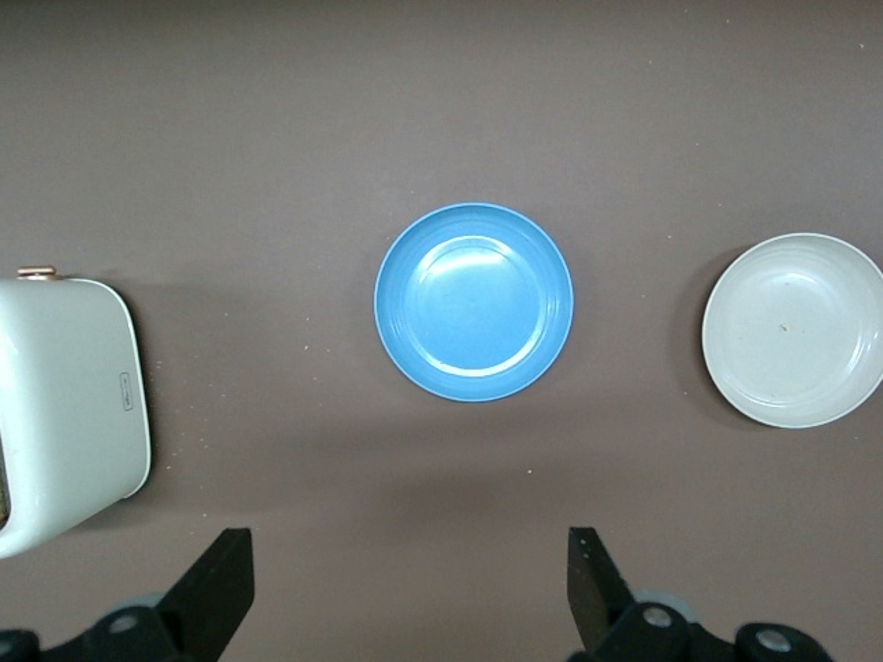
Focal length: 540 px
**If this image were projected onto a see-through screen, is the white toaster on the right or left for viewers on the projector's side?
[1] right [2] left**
2

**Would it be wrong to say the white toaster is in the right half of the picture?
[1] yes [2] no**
1

